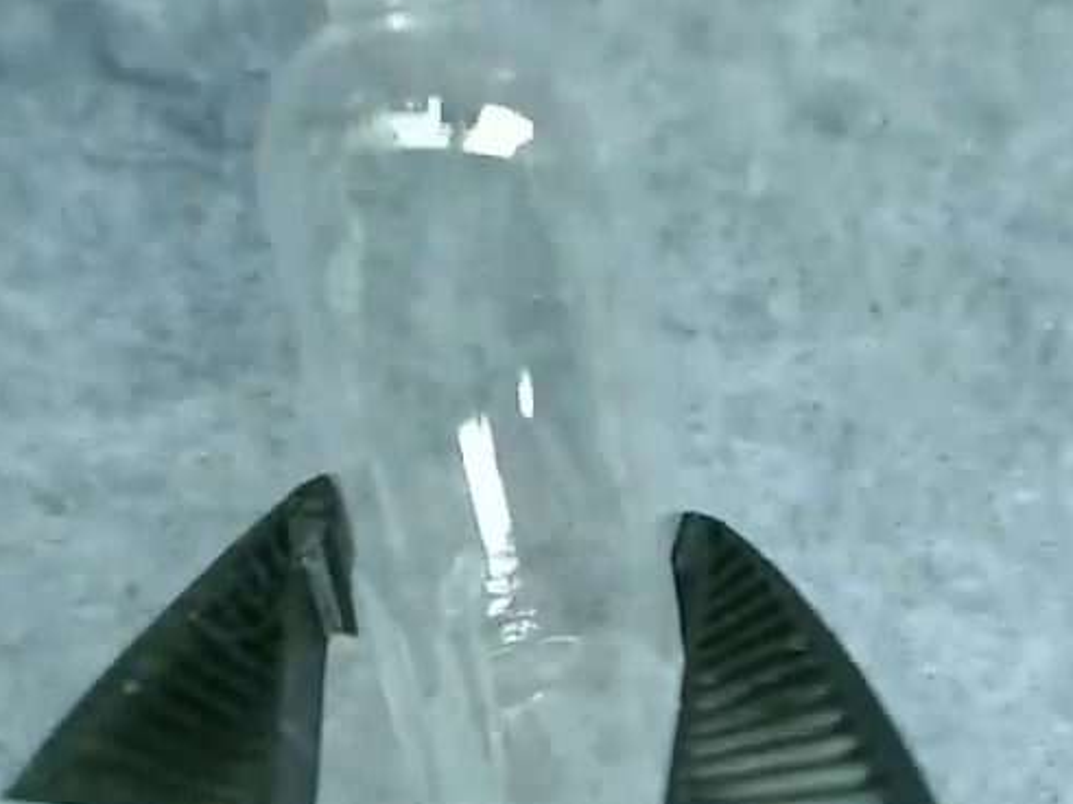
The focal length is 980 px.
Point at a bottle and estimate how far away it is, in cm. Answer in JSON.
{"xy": [425, 184], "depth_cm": 12.8}
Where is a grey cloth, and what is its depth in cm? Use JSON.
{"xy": [862, 57], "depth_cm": 12.4}
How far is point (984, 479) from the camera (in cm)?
14.4
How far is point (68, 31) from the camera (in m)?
0.12
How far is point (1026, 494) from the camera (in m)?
0.14
